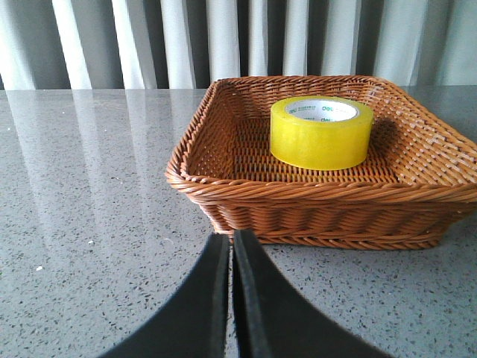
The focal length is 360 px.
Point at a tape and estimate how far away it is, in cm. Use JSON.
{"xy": [318, 132], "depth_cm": 37.5}
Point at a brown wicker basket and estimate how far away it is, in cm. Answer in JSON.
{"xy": [398, 201], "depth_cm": 23.8}
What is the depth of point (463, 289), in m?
0.251
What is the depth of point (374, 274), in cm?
26.6
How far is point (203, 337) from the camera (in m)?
0.062
